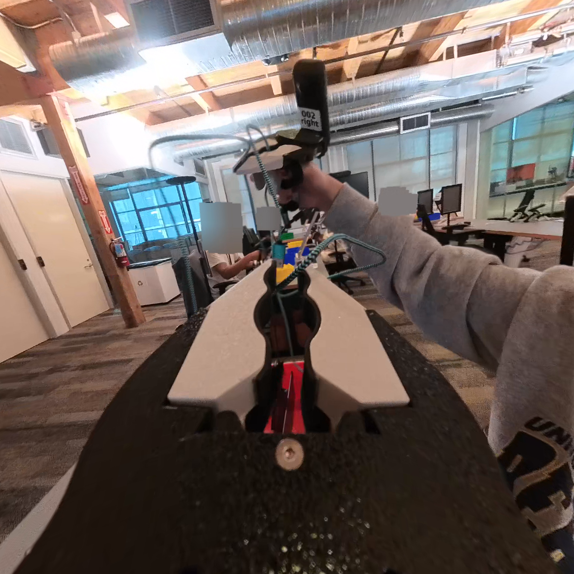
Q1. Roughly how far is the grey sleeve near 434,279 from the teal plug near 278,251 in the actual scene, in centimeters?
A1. It comes to 26.6 centimeters.

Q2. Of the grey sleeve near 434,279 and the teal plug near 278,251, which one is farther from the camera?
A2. That would be the grey sleeve.

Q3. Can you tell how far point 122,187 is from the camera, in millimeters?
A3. The camera is 4992 millimeters from point 122,187.

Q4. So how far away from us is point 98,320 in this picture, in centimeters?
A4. Point 98,320 sits about 412.0 centimeters away.

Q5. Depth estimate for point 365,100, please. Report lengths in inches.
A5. About 162.2 inches.

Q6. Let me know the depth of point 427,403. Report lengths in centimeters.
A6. Looks like 6.3 centimeters.

